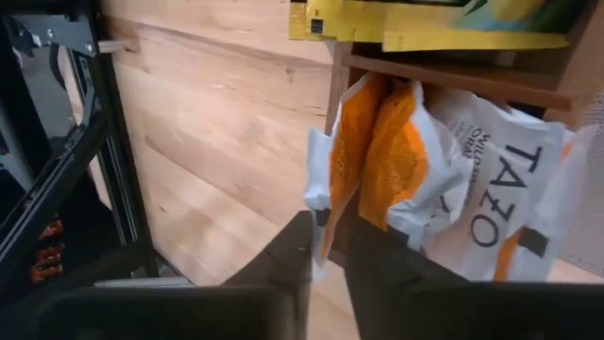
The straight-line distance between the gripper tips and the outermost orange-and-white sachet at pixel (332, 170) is 26 mm.
